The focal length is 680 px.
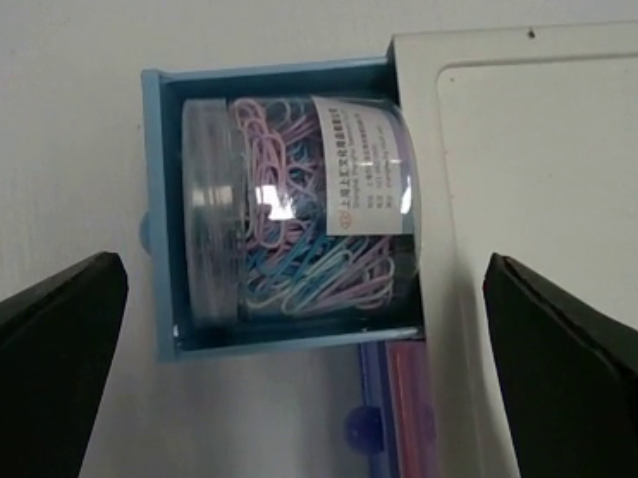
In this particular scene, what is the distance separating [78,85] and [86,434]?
9.49 inches

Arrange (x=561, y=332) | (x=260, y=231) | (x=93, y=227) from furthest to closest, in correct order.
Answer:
(x=93, y=227) → (x=260, y=231) → (x=561, y=332)

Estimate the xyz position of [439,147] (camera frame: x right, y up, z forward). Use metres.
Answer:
(0.030, 0.023, 0.169)

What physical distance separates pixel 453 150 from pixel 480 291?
0.04 metres

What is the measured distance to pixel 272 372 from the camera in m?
0.32

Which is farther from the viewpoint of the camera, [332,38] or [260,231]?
[332,38]

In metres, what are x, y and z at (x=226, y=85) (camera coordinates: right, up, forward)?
(-0.025, 0.041, 0.178)

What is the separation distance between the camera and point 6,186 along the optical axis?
32.3cm

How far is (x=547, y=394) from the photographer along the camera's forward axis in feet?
0.36

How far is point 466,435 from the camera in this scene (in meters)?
0.16

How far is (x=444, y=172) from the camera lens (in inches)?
6.61

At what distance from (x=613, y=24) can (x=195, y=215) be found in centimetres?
12.0

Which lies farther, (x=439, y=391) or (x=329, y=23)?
(x=329, y=23)

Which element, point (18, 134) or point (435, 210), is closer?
point (435, 210)

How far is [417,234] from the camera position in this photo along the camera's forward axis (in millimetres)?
164

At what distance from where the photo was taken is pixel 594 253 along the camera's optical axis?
16.6cm

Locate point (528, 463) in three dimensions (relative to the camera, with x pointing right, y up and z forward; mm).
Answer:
(38, -40, 122)

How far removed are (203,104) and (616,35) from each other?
11.0 cm

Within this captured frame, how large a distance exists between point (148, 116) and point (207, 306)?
5.1 cm

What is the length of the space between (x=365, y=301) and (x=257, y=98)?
5.8 cm

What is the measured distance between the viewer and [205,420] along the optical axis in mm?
312

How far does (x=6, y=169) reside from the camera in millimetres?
324

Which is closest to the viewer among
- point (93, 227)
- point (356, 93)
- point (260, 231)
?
point (260, 231)
